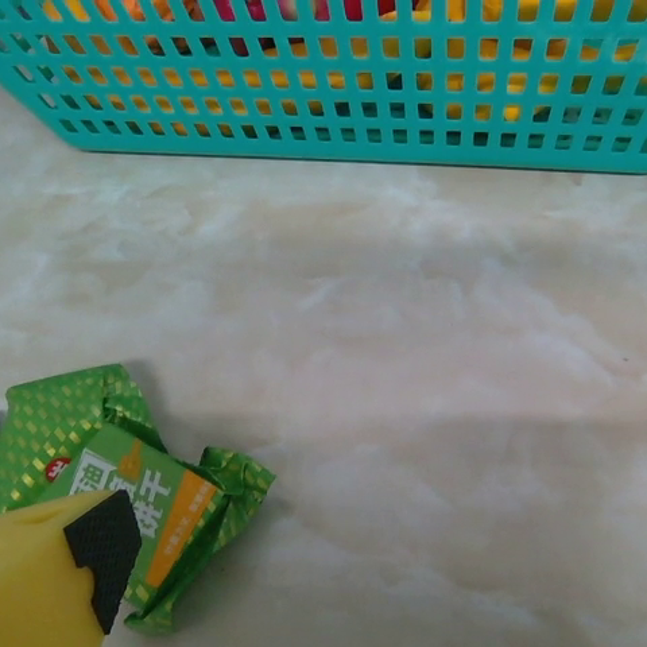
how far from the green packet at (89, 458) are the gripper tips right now It measures 9.1 centimetres.
